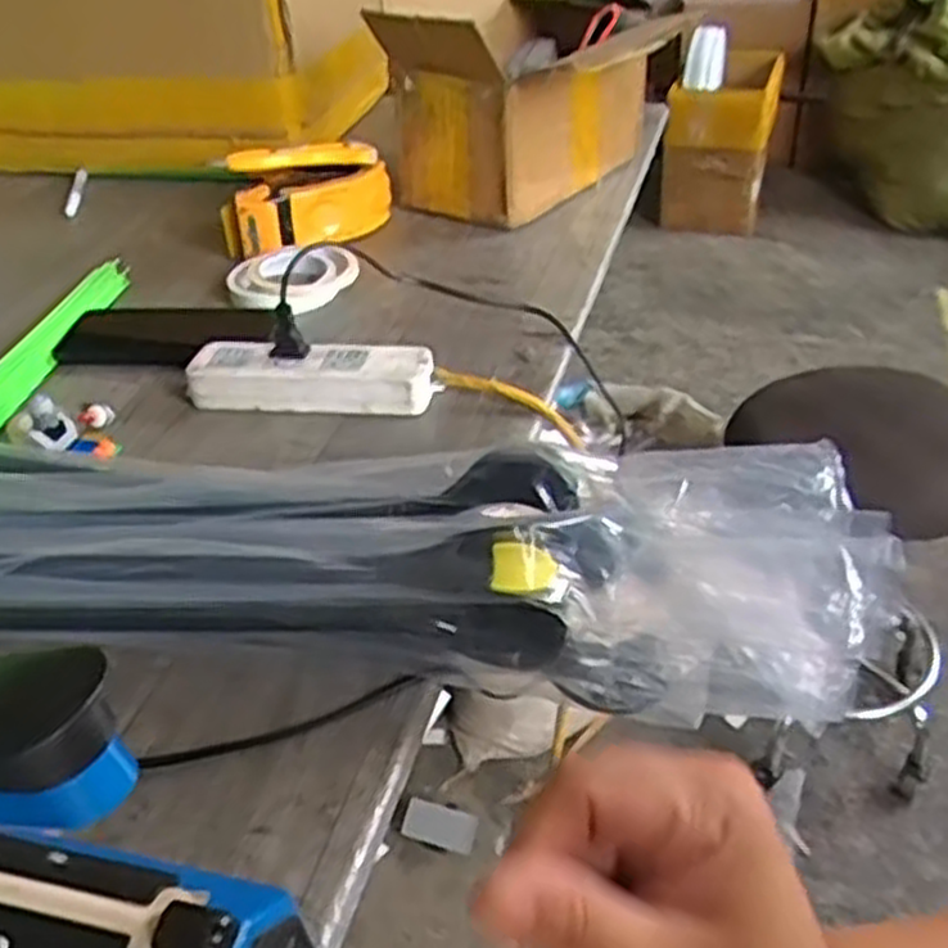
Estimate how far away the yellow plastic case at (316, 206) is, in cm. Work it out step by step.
Opposite edges: (219, 212), (390, 182)
Physical span ≈ 16.1 cm
Apparent span = √((390 − 219)² + (212 − 182)²) = 174 px
Focal length ≈ 990 px
Depth = focal length × physical span ÷ apparent span = 990 × 16.1 ÷ 174 = 91.6 cm
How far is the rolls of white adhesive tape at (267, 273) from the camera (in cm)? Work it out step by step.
Opposite edges: (225, 278), (357, 278)
Physical span ≈ 11.2 cm
Apparent span = 357 − 225 = 132 px
Depth = focal length × physical span ÷ apparent span = 990 × 11.2 ÷ 132 = 84.0 cm
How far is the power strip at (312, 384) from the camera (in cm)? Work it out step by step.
Opposite edges: (184, 376), (436, 383)
Physical span ≈ 17.9 cm
Apparent span = √((436 − 184)² + (383 − 376)²) = 252 px
Depth = focal length × physical span ÷ apparent span = 990 × 17.9 ÷ 252 = 70.3 cm
